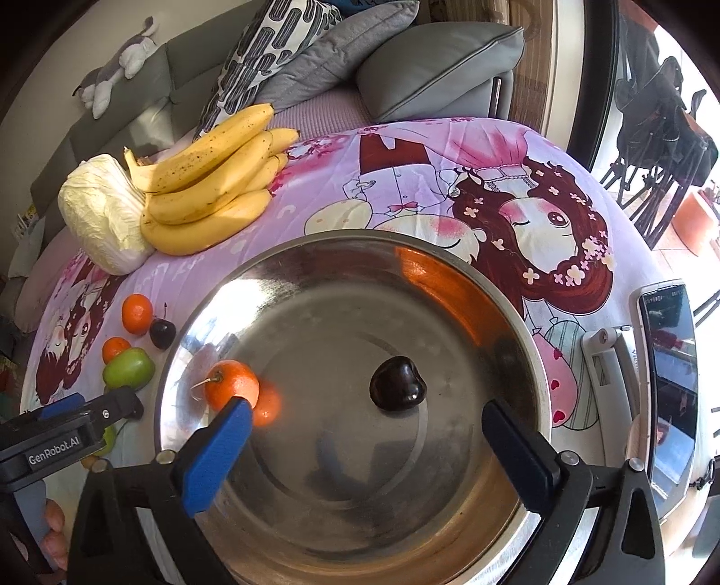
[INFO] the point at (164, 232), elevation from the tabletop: 3.5 centimetres
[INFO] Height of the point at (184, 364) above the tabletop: 2.1 centimetres
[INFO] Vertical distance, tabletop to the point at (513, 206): 0.0 centimetres
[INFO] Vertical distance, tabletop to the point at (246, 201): 1.9 centimetres
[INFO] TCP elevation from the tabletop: 2.4 centimetres
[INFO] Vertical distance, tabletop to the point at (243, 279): 2.4 centimetres
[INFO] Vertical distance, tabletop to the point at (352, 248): 2.1 centimetres
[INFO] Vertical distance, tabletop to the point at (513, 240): 0.0 centimetres
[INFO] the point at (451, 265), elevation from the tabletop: 2.5 centimetres
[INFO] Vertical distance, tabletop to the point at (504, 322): 2.3 centimetres
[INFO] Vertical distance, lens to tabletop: 15.2 centimetres
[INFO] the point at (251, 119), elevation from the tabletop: 9.3 centimetres
